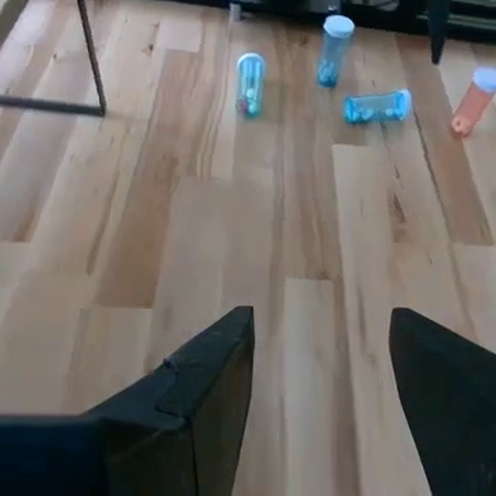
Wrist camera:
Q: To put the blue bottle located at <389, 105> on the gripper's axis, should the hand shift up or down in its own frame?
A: up
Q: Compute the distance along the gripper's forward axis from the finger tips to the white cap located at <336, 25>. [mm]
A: 355 mm
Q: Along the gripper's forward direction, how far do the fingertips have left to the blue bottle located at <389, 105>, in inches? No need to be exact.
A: 14 in
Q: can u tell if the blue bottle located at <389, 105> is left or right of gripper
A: right
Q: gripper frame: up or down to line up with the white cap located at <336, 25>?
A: up
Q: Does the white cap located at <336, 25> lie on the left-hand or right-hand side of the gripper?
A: right
